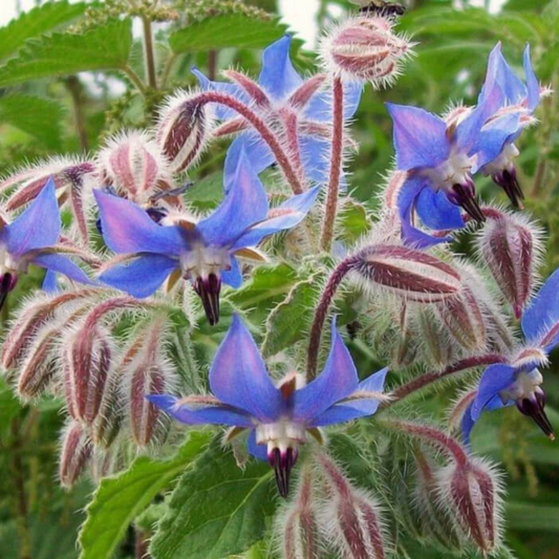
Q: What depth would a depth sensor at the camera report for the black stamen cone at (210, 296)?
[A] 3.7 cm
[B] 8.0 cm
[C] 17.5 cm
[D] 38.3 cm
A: [C]
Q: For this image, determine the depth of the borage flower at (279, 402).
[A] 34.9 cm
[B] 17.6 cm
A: [B]
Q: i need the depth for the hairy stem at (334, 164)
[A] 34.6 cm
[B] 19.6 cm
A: [B]
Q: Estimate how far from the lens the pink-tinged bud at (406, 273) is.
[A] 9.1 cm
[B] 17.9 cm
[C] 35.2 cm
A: [B]
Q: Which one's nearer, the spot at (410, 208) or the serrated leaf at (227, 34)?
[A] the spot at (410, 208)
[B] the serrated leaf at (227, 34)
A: [A]
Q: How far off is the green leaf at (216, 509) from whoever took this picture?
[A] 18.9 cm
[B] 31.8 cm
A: [A]
